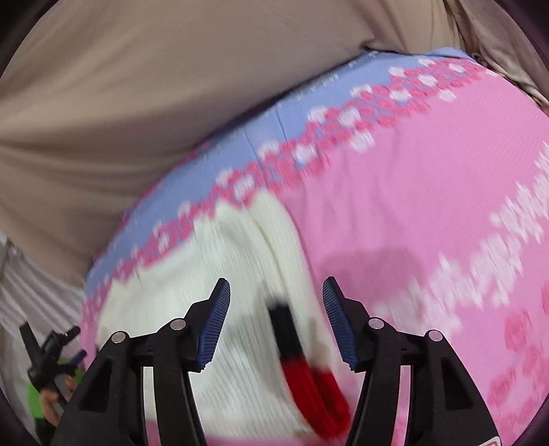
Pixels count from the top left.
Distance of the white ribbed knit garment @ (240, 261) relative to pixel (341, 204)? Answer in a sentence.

Pixel (341, 204) and the white ribbed knit garment @ (240, 261) sit about 12 cm from each other.

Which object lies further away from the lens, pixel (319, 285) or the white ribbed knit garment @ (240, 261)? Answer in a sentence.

Of pixel (319, 285) and the white ribbed knit garment @ (240, 261), the one with the larger depth is the white ribbed knit garment @ (240, 261).

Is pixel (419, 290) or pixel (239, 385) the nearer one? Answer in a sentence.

Between pixel (419, 290) and pixel (239, 385), the one that comes first in depth is pixel (419, 290).

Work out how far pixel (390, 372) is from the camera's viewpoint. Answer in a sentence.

The estimated depth of pixel (390, 372) from the camera is 5 cm.

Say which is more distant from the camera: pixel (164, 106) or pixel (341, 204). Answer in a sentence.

Of the pair pixel (164, 106) and pixel (341, 204), the one farther out is pixel (164, 106).

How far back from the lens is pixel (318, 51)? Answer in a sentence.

The camera depth at pixel (318, 51) is 31 cm.

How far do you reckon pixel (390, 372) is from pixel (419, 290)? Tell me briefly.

Straight-line distance, pixel (390, 372) to pixel (419, 290): 12 cm.

